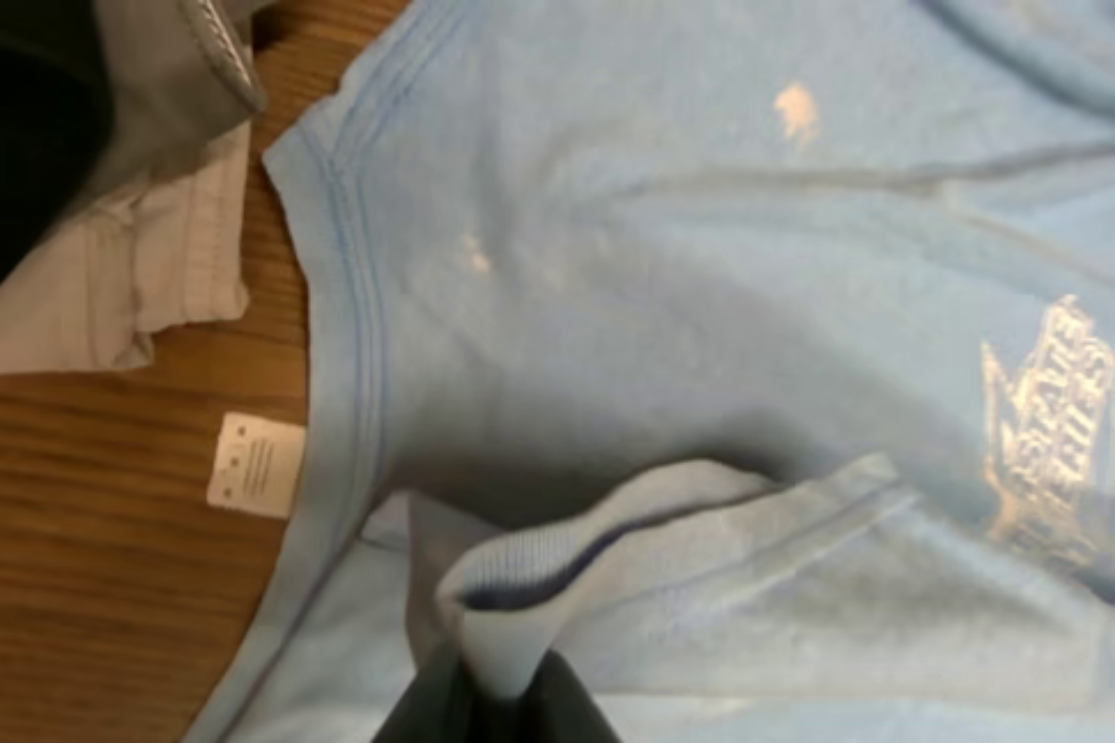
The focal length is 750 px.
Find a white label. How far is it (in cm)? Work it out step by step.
Location: (258, 449)
Endpoints: (246, 512), (266, 422)
Apparent span = sqrt((266 - 246)^2 + (512 - 422)^2) = 92 px
Real span: about 2.6 cm
Depth = focal length * real span / apparent span = 750 * 2.6 / 92 = 21.2 cm
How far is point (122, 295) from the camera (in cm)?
17.2
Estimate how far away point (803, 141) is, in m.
0.237
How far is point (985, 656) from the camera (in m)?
0.244
